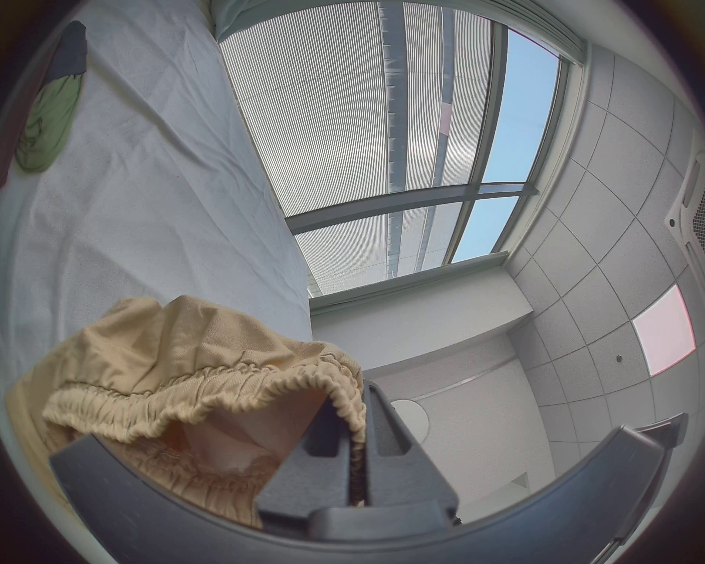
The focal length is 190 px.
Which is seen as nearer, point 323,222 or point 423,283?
point 323,222

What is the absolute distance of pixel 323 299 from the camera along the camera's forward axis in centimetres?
205.3

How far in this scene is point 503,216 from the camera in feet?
5.991

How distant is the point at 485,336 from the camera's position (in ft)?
6.881

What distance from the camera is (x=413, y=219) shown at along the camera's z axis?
1593mm

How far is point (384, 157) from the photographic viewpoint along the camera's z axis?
116.5 cm

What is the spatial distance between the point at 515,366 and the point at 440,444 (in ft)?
5.301

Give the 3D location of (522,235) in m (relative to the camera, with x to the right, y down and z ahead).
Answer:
(2.095, -0.571, 1.832)

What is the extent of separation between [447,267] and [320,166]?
5.859 feet

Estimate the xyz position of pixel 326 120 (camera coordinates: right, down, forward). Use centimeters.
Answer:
(-15.1, -92.2, 88.9)

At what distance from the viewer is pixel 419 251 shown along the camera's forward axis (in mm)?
1951

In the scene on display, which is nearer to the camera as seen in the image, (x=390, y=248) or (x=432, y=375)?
(x=390, y=248)

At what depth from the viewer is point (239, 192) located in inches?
24.61

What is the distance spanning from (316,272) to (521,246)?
2.558 meters

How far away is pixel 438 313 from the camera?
205.7cm

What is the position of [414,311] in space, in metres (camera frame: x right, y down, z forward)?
(0.695, 0.337, 2.090)

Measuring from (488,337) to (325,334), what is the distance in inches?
84.77

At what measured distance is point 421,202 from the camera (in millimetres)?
1410

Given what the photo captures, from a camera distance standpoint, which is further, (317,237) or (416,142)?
(317,237)

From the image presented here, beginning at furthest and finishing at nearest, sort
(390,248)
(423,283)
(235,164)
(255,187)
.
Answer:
(423,283), (390,248), (255,187), (235,164)

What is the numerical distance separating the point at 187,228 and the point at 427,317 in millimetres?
2160

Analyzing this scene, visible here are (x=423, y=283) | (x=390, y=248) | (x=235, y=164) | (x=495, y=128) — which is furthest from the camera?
(x=423, y=283)

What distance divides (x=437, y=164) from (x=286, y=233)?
125.4cm
